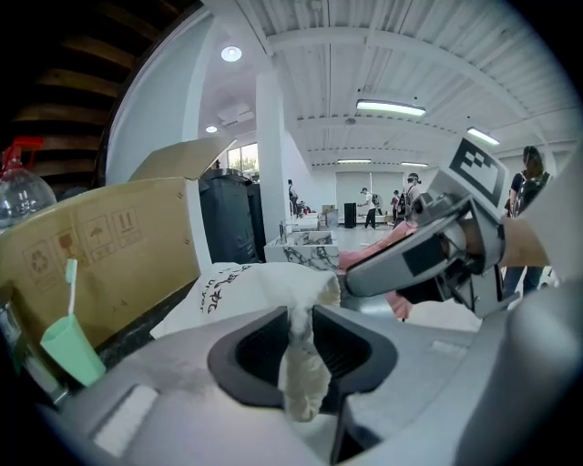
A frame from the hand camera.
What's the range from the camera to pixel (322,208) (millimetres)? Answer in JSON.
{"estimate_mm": 5165}

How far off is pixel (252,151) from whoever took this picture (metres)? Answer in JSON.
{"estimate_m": 4.775}

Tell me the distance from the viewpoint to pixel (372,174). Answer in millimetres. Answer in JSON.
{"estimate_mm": 4334}

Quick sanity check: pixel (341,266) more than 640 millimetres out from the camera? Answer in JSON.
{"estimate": true}

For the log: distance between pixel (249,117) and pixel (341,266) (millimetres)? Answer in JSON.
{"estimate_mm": 5093}

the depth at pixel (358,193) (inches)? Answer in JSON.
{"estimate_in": 184.9}

